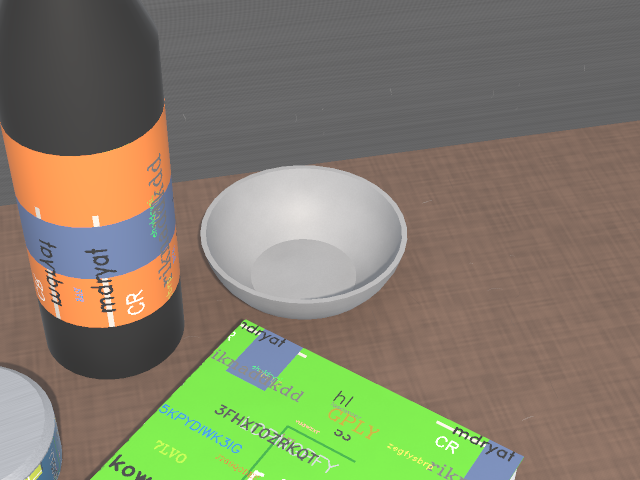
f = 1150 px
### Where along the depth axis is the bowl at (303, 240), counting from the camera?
~0.685m

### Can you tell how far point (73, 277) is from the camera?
~0.558m

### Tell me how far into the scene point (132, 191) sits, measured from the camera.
~0.532m

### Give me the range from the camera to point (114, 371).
~0.604m

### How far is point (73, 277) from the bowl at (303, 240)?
~0.169m

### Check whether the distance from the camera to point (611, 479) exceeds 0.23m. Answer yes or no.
yes

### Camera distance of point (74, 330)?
~0.585m

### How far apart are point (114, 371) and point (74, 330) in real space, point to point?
~0.034m

